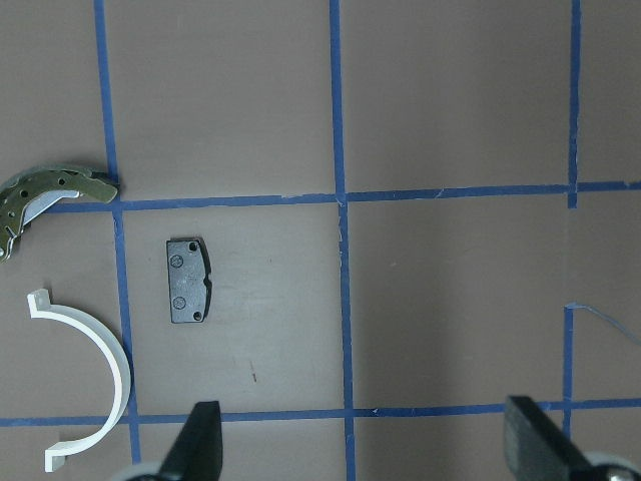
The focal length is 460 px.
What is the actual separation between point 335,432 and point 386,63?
1.315 ft

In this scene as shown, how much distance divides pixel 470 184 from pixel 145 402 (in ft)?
1.399

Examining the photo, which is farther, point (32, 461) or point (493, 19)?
point (32, 461)

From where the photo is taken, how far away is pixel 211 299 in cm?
50.4

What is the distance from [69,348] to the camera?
51.2cm

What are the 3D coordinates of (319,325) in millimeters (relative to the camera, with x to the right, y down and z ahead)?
(-3, 90, 506)

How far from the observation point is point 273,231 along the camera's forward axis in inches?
19.50

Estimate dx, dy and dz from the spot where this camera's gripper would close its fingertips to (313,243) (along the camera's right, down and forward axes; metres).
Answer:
(-0.022, -0.057, 0.336)

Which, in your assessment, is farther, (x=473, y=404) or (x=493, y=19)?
(x=473, y=404)

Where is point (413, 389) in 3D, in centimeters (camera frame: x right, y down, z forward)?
(9.9, 16.2, 51.3)

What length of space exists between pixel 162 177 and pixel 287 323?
204mm

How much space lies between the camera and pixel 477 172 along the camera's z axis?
19.13 inches

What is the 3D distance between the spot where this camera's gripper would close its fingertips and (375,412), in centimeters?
38.2

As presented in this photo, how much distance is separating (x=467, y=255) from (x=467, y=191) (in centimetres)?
6.7

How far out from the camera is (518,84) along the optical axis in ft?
1.560

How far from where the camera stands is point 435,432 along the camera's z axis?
51.8cm

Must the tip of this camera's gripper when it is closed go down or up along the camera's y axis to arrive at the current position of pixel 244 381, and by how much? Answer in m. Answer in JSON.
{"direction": "down", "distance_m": 0.096}

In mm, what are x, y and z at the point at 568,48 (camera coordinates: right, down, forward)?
(249, -197, 471)

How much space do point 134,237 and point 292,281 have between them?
176 mm

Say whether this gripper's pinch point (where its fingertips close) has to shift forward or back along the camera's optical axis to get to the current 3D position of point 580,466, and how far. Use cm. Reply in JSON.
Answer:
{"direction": "back", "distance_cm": 5.1}

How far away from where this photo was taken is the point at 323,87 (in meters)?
0.478

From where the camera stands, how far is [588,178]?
19.11 inches

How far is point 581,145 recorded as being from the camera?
48.2cm

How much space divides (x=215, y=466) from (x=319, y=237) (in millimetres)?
365

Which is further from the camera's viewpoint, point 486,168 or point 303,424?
point 303,424
